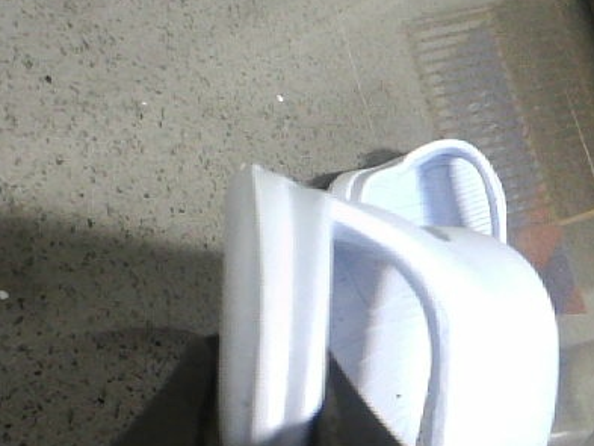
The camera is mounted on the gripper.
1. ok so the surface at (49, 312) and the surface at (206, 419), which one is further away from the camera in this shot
The surface at (49, 312)
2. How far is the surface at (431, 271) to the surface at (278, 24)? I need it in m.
0.292 m
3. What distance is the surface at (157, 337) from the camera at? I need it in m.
0.265 m
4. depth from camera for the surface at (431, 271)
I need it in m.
0.156 m
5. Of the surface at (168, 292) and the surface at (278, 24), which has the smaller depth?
The surface at (168, 292)
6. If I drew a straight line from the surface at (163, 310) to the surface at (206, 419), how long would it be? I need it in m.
0.180 m
